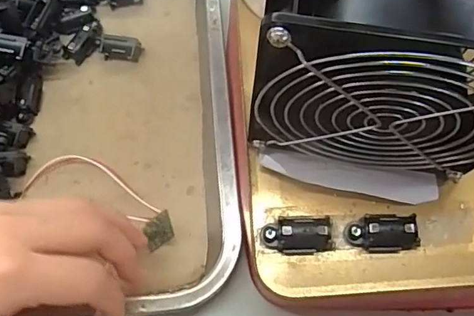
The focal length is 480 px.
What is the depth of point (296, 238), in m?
0.237
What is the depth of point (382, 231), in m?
0.238
